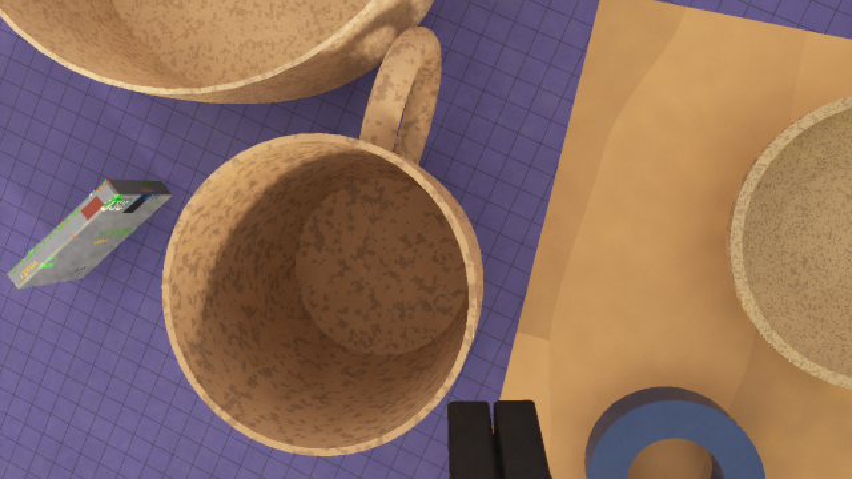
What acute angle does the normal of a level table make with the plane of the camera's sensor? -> 81°
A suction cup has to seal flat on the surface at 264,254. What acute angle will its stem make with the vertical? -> 82°
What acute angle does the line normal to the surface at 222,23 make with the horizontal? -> 90°
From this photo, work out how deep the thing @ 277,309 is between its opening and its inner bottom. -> 8.5 centimetres
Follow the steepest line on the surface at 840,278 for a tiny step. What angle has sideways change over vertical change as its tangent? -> 90°
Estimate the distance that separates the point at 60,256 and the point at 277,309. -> 7.9 centimetres
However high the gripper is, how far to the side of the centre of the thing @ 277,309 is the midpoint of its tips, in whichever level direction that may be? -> 5.3 centimetres
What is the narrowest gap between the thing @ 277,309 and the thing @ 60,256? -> 4.7 centimetres
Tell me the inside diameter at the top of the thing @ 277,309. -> 8.1 centimetres
